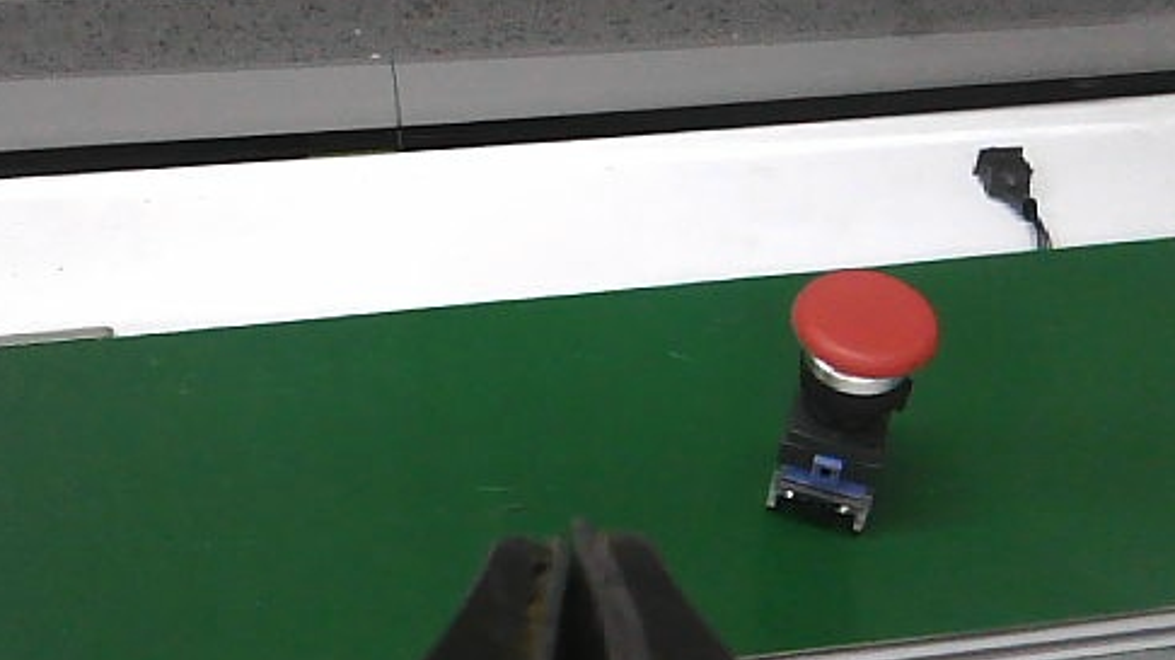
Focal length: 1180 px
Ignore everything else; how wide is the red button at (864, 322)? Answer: 3.7cm.
